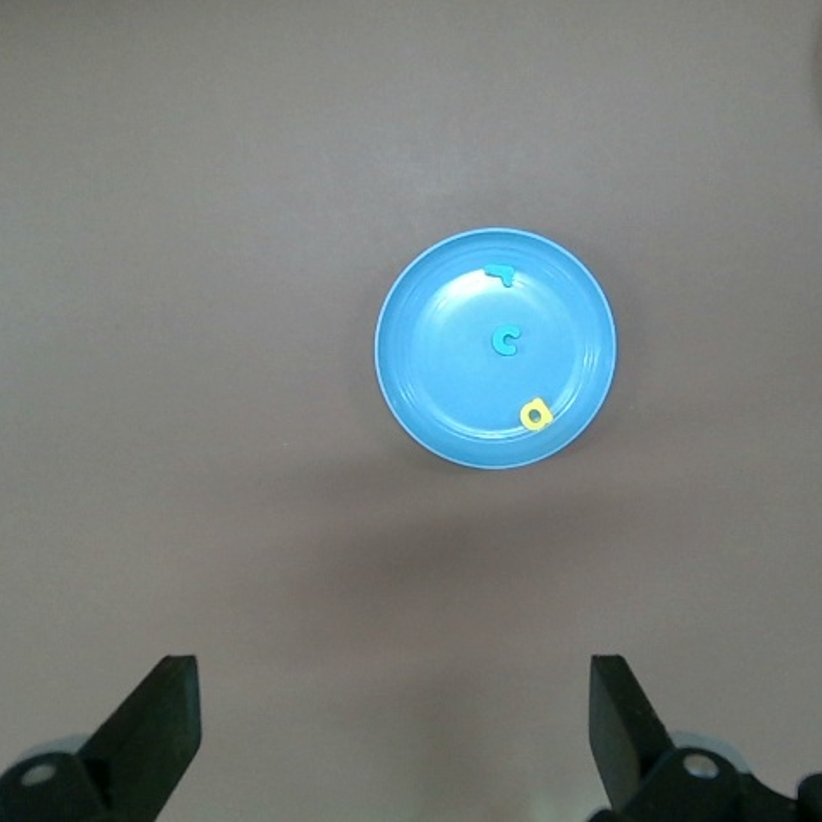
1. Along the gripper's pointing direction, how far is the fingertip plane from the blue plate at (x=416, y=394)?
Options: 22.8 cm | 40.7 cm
40.7 cm
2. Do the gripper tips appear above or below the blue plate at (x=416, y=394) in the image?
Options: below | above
below
